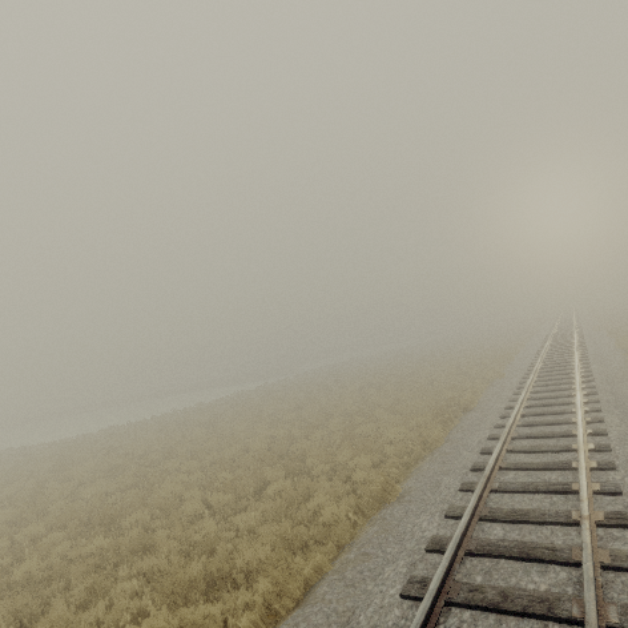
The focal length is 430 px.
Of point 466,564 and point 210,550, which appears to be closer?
point 466,564

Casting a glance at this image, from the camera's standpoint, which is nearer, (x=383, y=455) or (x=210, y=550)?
(x=210, y=550)

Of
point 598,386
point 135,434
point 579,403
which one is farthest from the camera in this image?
point 135,434

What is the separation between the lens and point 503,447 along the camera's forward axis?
10042mm

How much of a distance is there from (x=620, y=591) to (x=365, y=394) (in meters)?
19.5

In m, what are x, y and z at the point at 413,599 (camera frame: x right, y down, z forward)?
(1.17, 3.43, 5.39)

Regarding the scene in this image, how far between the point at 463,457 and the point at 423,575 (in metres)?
4.98

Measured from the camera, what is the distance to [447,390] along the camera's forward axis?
69.1ft

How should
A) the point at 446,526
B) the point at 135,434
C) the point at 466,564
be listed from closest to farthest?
the point at 466,564 < the point at 446,526 < the point at 135,434

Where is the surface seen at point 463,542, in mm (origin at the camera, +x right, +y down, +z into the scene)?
(2100, 3229, 6339)

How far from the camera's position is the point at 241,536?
9214mm

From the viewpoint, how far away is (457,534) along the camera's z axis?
6287 millimetres

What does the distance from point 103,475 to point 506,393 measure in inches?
626

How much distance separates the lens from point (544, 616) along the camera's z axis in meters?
4.70

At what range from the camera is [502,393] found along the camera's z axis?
679 inches

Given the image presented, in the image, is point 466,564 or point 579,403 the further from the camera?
point 579,403

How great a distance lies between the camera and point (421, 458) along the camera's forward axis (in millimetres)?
12322

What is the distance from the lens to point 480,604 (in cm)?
503

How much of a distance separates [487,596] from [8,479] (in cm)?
2338

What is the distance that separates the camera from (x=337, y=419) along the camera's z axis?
18.6 metres
